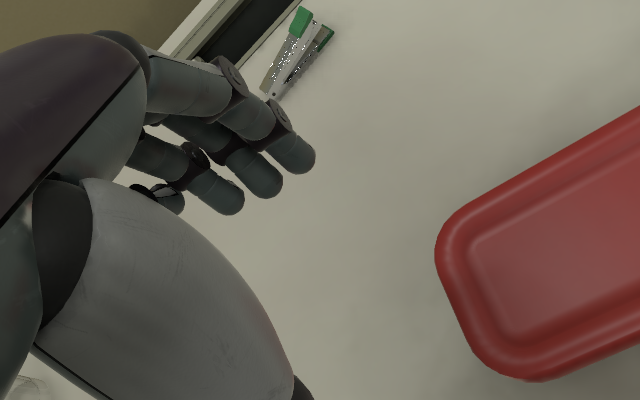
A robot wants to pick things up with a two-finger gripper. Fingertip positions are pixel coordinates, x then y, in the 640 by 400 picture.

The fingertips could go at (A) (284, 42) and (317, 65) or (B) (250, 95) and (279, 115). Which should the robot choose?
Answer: A

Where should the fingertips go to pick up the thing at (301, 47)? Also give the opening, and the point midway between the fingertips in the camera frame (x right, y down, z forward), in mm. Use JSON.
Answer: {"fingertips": [[263, 98], [326, 23]], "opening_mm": 90, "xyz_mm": [-24, -130, 534]}

